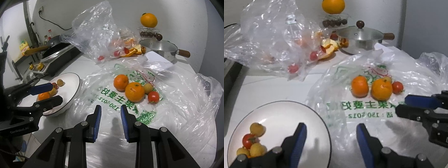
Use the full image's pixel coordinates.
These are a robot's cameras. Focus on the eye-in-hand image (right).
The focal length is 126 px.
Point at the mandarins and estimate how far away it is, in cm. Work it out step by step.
Position in the image: (359, 86)
Endpoints: (359, 75), (359, 98)
Span in pixels = 98 − 75 = 23 px
Real span ≈ 4.5 cm
Distance = focal length × real span ÷ span in pixels = 126 × 4.5 ÷ 23 = 24.7 cm
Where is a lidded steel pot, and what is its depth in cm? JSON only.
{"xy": [360, 38], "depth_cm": 36.2}
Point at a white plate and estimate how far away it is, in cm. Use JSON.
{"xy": [290, 118], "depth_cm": 21.1}
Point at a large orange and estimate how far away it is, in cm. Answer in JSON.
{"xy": [333, 4], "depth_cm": 40.5}
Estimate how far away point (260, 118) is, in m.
0.207
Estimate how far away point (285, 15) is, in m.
0.277
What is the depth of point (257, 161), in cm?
6.8
